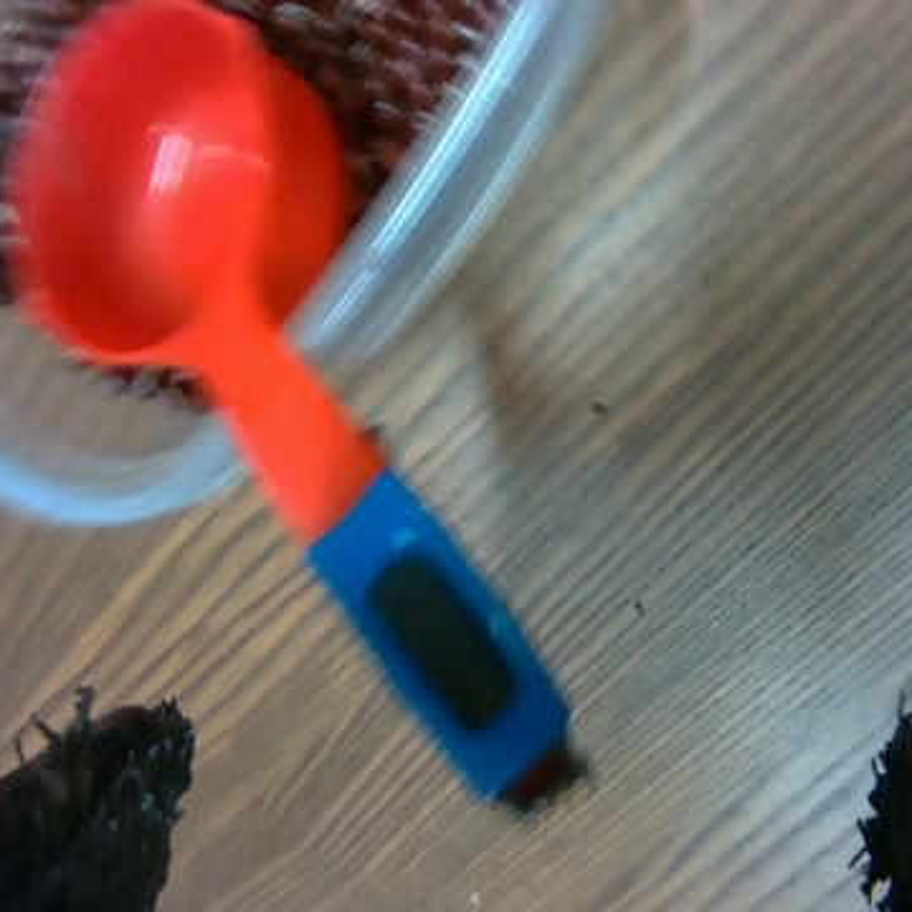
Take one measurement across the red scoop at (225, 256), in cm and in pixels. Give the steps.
Physical size ≈ 5.7 cm
Opposite edges: (137, 364), (332, 127)
Size in the image = √((332 − 137)² + (364 − 127)²) = 307 px
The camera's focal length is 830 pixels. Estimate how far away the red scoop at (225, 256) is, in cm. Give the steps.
Distance = focal length × physical size / size in the image = 830 × 5.7 / 307 = 15.4 cm
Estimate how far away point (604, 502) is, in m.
0.21
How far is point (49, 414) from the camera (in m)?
0.23
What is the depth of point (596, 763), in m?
0.23
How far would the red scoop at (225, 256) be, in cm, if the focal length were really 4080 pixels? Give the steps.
Distance = focal length × physical size / size in the image = 4080 × 5.7 / 307 = 75.8 cm
